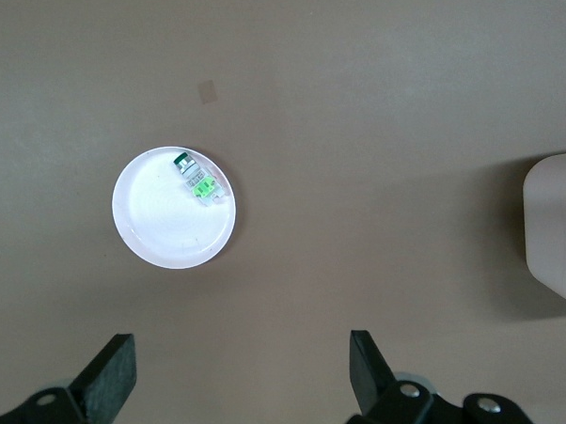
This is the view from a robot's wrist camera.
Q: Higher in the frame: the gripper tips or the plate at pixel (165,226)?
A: The plate at pixel (165,226)
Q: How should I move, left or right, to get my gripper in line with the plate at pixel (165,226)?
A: Left
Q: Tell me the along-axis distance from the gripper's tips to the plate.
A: ~39.6 cm
